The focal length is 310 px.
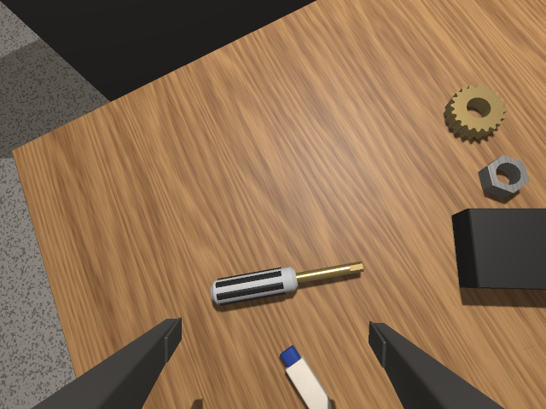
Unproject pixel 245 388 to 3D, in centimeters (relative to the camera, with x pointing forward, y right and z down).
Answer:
(22.6, -2.0, 13.2)

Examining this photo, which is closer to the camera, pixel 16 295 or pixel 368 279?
pixel 368 279

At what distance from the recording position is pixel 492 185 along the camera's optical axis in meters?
0.229

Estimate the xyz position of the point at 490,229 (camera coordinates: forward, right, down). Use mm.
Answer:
(210, 145, 17)

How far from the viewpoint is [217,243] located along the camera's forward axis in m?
0.253

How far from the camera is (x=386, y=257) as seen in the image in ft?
0.778

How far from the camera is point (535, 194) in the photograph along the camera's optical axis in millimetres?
237

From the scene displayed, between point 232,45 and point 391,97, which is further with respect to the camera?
point 232,45

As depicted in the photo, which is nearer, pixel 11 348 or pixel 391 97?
pixel 391 97

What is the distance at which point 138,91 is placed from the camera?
0.294 m

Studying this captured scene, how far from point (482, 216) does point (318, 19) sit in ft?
0.725

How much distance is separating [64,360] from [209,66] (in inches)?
36.39

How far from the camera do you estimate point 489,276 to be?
20.3 centimetres

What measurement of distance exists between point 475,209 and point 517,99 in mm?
116

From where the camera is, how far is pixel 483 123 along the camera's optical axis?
24.1cm

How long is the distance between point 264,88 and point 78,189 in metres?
0.186

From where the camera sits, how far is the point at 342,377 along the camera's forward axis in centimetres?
22.1
